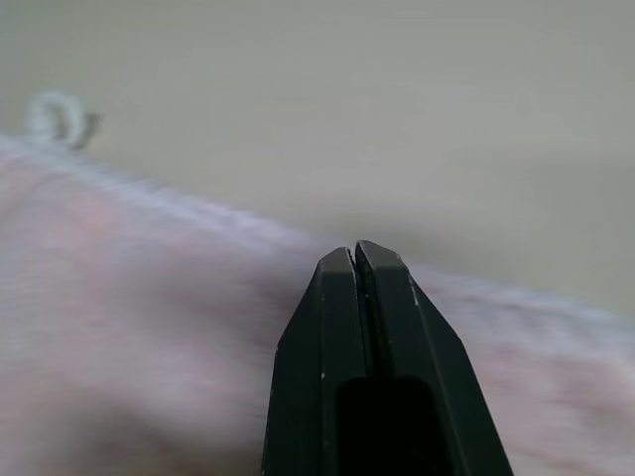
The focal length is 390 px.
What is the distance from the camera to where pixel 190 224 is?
0.117 metres

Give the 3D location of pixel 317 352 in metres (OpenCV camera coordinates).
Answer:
(0.001, 0.019, 0.063)

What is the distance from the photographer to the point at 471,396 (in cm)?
5.8

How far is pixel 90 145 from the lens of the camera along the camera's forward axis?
15.9cm

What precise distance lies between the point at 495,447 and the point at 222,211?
9.2 centimetres

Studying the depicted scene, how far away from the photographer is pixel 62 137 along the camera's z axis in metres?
0.166

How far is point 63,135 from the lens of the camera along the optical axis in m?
0.168

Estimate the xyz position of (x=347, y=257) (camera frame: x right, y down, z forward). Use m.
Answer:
(0.007, 0.004, 0.084)

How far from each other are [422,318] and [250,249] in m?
0.059

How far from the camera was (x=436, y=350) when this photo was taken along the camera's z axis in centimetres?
6.2

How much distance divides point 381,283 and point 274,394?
27 mm

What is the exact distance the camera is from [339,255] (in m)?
0.085

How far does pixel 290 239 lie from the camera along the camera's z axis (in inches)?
4.48

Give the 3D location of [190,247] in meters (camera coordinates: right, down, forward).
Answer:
(-0.035, 0.003, 0.113)

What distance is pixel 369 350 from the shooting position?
0.066 meters
